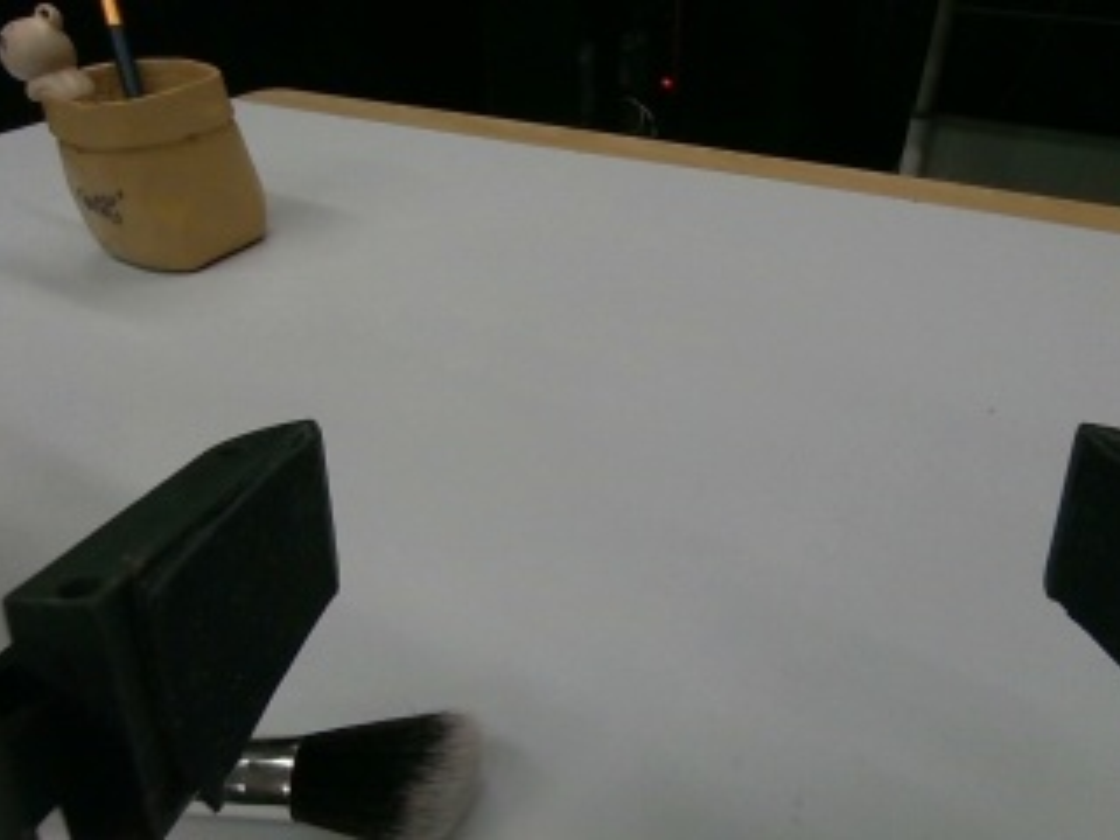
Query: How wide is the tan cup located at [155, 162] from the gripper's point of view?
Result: About 75 mm.
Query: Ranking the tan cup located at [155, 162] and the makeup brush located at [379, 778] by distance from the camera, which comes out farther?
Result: The tan cup.
